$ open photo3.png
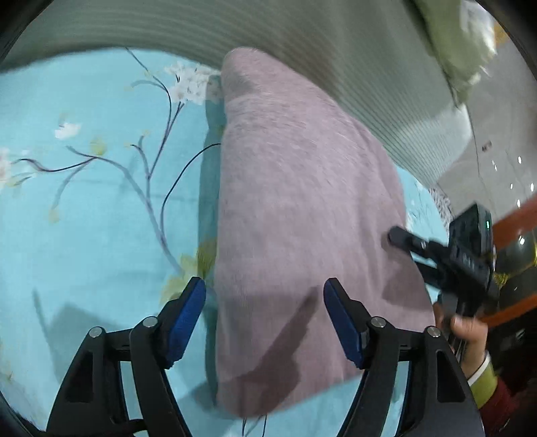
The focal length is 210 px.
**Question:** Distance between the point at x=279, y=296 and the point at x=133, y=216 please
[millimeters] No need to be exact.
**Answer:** The direct distance between the point at x=279, y=296 and the point at x=133, y=216 works out to 127 mm.

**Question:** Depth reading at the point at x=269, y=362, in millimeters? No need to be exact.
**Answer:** The point at x=269, y=362 lies at roughly 99 mm from the camera.

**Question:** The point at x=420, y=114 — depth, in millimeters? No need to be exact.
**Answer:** From the lens, the point at x=420, y=114 is about 279 mm away.

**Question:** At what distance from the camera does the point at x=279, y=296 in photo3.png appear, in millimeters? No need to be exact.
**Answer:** The camera sees the point at x=279, y=296 in photo3.png at a depth of 112 mm.

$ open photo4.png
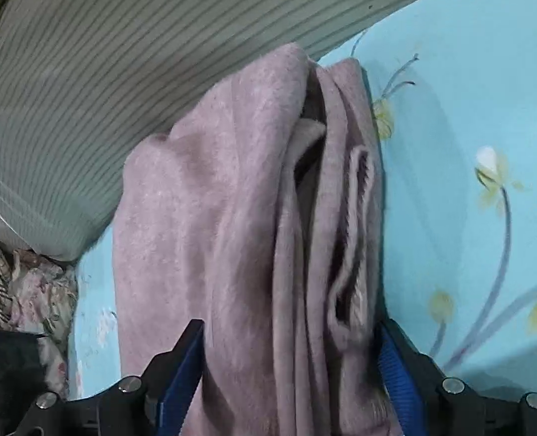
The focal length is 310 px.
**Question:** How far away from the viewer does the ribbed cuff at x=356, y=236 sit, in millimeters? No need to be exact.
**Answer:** The ribbed cuff at x=356, y=236 lies at roughly 106 mm from the camera.

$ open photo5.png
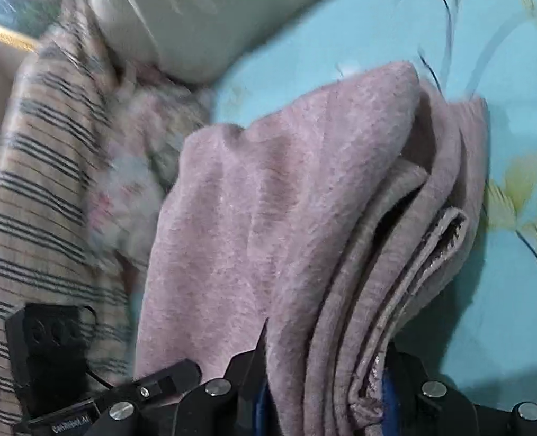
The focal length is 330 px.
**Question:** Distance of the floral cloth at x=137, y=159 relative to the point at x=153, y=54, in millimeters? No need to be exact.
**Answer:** The estimated distance from the floral cloth at x=137, y=159 to the point at x=153, y=54 is 204 mm.

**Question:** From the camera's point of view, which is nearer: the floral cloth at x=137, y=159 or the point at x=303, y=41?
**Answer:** Looking at the floral cloth at x=137, y=159 and the point at x=303, y=41, the camera sits closer to the point at x=303, y=41.

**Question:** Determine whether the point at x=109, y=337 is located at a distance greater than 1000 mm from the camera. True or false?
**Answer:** False

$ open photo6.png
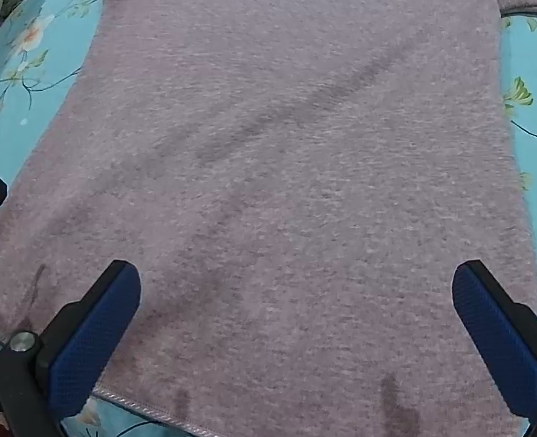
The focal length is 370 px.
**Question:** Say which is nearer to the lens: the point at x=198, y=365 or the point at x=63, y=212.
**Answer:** The point at x=198, y=365 and the point at x=63, y=212 differ in depth, and the closer of them is the point at x=198, y=365.

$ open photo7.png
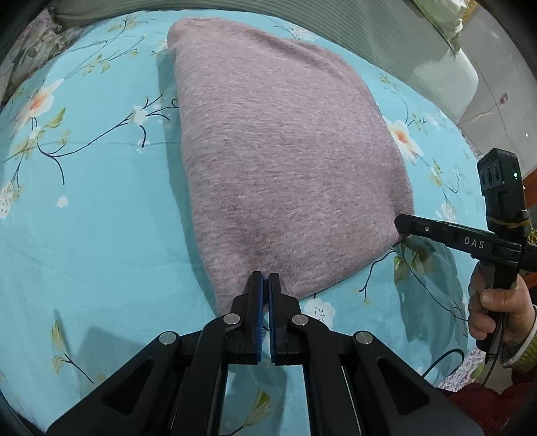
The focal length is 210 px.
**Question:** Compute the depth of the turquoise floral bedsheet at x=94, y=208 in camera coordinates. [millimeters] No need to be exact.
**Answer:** The depth of the turquoise floral bedsheet at x=94, y=208 is 112 mm.

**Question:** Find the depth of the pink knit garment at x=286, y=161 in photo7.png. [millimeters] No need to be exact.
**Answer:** The camera sees the pink knit garment at x=286, y=161 in photo7.png at a depth of 132 mm.

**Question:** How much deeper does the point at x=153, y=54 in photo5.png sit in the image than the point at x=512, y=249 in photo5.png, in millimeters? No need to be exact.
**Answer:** Relative to the point at x=512, y=249 in photo5.png, the point at x=153, y=54 in photo5.png is further back by 408 mm.

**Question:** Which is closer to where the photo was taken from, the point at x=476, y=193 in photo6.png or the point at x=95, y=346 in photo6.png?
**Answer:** In the depth comparison of the point at x=476, y=193 in photo6.png and the point at x=95, y=346 in photo6.png, the closer one is the point at x=95, y=346 in photo6.png.

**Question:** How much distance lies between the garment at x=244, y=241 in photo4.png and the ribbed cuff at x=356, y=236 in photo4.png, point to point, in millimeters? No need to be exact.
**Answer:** The 3D distance between the garment at x=244, y=241 in photo4.png and the ribbed cuff at x=356, y=236 in photo4.png comes to 40 mm.

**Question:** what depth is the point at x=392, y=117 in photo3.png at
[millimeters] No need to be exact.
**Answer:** The camera depth at the point at x=392, y=117 in photo3.png is 298 mm.

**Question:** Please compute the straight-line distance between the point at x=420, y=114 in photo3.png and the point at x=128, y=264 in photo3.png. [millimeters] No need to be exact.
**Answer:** The estimated distance from the point at x=128, y=264 in photo3.png to the point at x=420, y=114 in photo3.png is 507 mm.

